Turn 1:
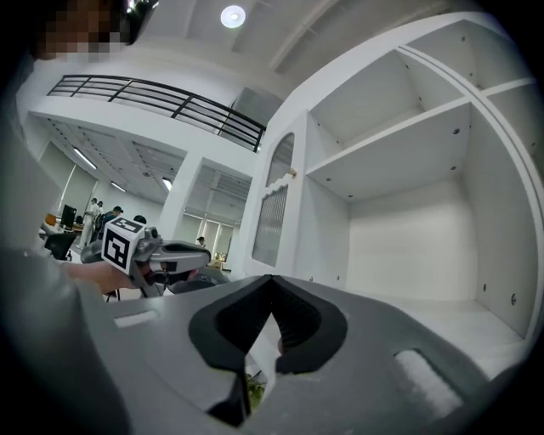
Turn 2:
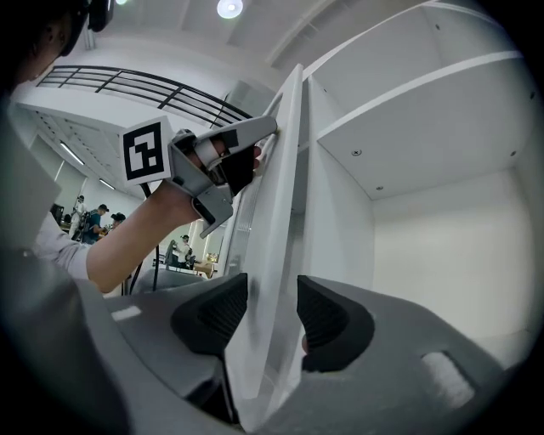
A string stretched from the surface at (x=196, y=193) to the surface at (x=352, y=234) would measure 8.6 inches.
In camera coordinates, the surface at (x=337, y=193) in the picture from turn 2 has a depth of 6.5 inches.
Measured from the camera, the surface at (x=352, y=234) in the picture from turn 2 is 7.0 inches away.
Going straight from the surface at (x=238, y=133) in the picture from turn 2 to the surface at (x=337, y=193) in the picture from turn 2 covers 5.8 inches.
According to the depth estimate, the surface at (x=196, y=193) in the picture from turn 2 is 5.2 inches from the camera.
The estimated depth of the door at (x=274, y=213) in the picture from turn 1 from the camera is 16.6 inches.
